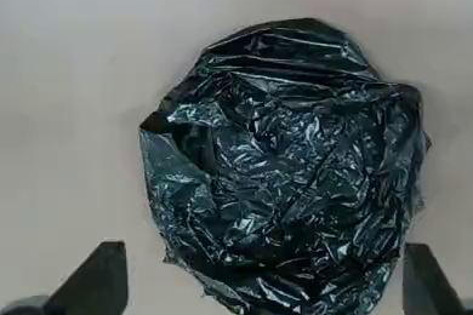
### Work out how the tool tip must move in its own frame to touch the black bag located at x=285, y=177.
Left by 0.8 cm, down by 9.8 cm and forward by 41.0 cm

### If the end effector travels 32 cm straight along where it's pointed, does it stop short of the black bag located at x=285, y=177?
Yes

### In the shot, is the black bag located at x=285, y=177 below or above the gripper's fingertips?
Above

